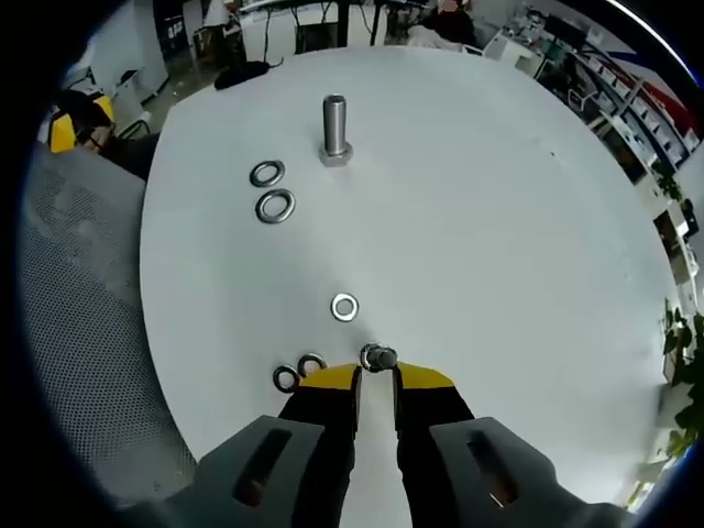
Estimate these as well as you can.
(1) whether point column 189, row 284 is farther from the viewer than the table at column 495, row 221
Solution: Nope
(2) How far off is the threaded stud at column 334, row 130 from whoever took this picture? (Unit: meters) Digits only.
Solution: 0.176
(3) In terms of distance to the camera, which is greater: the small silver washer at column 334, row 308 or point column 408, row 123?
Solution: point column 408, row 123
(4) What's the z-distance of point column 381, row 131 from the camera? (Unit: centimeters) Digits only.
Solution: 23.9
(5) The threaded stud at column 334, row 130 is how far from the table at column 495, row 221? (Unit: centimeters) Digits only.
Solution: 17.3
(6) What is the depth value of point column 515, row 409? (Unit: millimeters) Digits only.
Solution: 135
